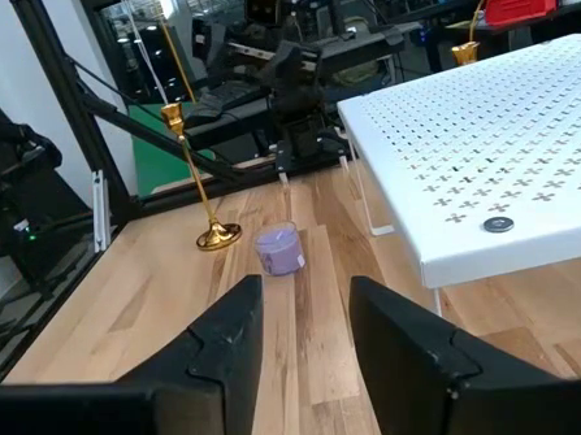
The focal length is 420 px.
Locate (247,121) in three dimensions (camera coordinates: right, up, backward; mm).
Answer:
(-112, 249, -1090)

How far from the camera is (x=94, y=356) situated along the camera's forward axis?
1.391ft

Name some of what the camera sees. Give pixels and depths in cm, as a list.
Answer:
- purple disc [281,248]: 45.2 cm

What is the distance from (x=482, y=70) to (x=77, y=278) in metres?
0.59

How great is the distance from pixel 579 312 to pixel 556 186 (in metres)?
0.20

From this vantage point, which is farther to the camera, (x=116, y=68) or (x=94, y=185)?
(x=116, y=68)

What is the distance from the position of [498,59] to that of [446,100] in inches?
4.87

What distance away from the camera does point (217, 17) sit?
55.1 cm

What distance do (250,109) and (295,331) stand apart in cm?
83.0

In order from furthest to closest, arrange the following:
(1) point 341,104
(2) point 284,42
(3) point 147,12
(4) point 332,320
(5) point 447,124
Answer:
(3) point 147,12, (2) point 284,42, (1) point 341,104, (4) point 332,320, (5) point 447,124

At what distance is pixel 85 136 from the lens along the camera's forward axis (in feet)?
2.36

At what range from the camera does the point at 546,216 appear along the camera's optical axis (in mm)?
148

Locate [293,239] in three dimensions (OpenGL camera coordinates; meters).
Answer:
(0.002, -0.024, -0.460)

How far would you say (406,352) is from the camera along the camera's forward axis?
7.3 cm

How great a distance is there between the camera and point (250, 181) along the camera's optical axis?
0.77m

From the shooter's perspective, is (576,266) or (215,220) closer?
(576,266)

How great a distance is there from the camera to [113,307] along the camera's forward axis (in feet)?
1.67

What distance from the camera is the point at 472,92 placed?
0.32m
